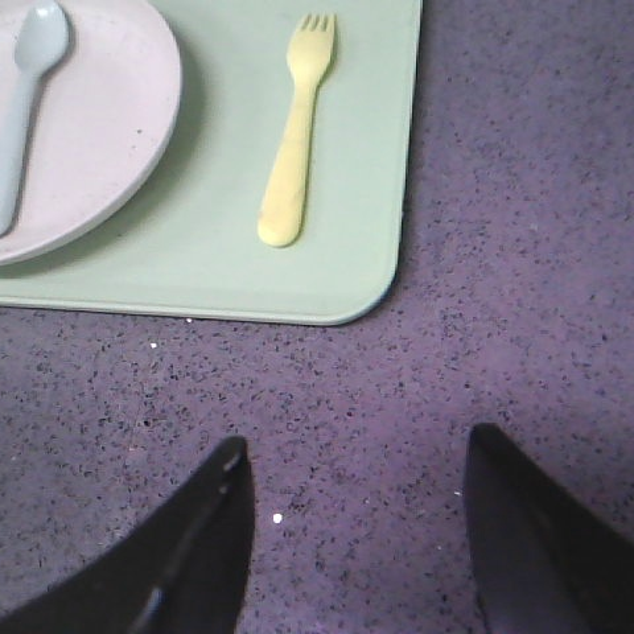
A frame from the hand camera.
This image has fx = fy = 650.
Q: Are the gripper fingertips closer than 65 centimetres to the plate at (108,102)? (Y/N)
A: Y
Q: The fork at (311,45), left of the hand or right of it?
A: left
Q: How far to go forward till I'm level with the spoon at (44,36)? Answer in centimeters.
A: 32.5 centimetres
